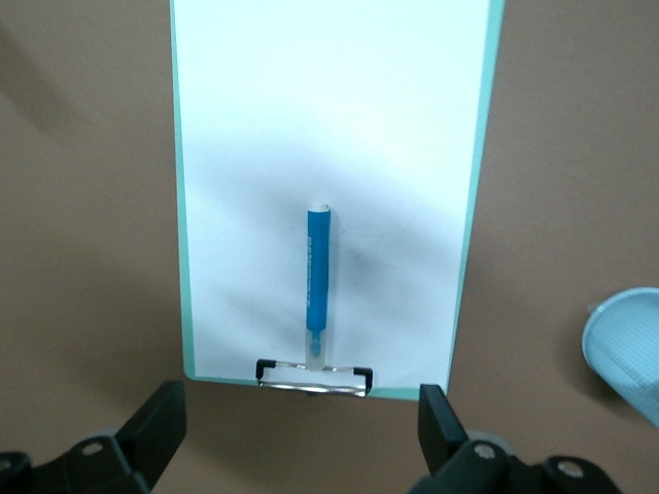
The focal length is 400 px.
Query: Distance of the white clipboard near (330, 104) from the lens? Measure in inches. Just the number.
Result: 11.0
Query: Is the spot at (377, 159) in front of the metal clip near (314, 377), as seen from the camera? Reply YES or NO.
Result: YES
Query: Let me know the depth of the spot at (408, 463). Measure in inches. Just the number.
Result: 13.7
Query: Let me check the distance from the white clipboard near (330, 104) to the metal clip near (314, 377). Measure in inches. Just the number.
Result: 8.4
